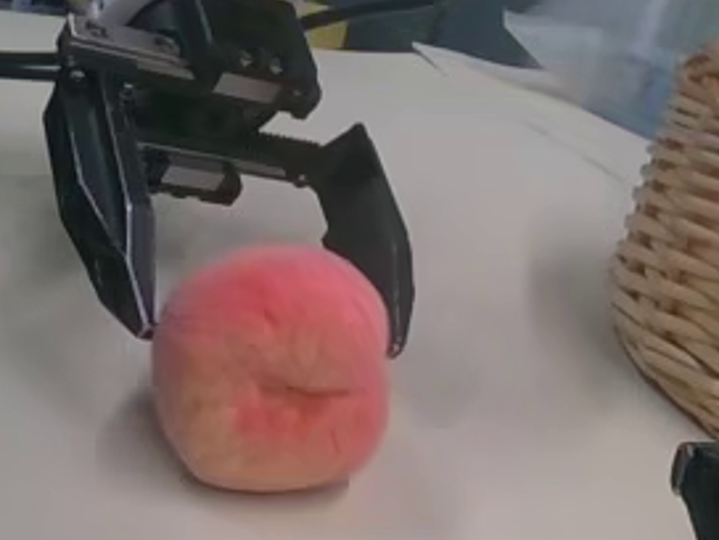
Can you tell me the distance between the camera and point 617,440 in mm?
322

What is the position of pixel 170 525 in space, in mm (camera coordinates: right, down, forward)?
(-44, 60, 239)

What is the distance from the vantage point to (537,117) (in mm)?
749

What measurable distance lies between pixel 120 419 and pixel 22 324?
0.05m

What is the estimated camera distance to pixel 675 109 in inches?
14.08

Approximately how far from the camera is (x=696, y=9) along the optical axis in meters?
0.72

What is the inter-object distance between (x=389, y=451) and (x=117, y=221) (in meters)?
0.10

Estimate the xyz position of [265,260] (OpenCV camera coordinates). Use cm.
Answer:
(-2.2, -0.2, 24.6)

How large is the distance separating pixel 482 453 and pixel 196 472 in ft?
0.30

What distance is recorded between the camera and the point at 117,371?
0.29m

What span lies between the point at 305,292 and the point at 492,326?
154 mm

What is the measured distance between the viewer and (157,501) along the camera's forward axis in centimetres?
24.5

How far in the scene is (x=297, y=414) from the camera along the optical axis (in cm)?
24.0

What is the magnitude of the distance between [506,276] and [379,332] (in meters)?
0.19

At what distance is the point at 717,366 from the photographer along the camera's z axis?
0.32 meters

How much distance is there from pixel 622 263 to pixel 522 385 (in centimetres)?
6.6

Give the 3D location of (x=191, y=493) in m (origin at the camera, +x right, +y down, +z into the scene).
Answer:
(-0.041, 0.055, 0.251)

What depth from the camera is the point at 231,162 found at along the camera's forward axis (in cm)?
32.9
